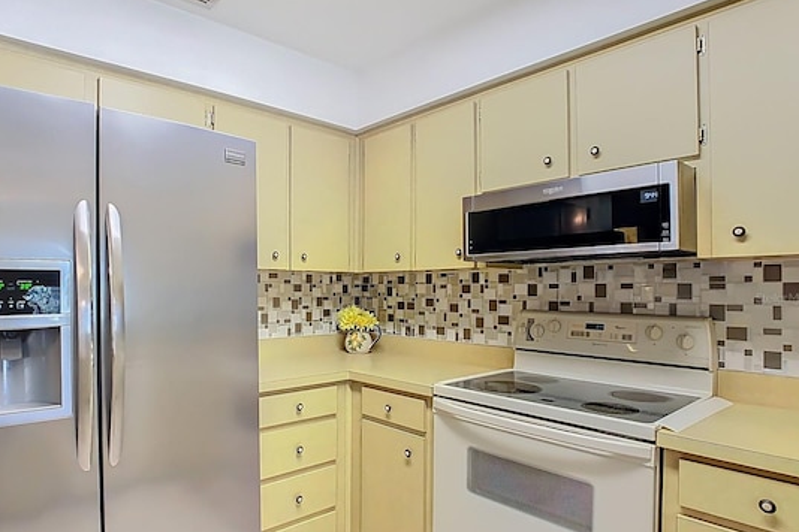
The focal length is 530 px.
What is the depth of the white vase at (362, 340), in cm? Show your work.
Endpoints: (343, 343), (380, 338)
Actual size: about 20.2 cm
Apparent size = sqrt((380 - 343)^2 + (343 - 338)^2) = 37 px
Depth = focal length * actual size / apparent size = 530 * 20.2 / 37 = 289.4 cm
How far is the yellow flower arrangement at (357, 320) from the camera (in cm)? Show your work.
Endpoints: (336, 321), (378, 322)
Actual size: about 22.5 cm
Apparent size = sqrt((378 - 336)^2 + (322 - 321)^2) = 42 px
Depth = focal length * actual size / apparent size = 530 * 22.5 / 42 = 283.9 cm
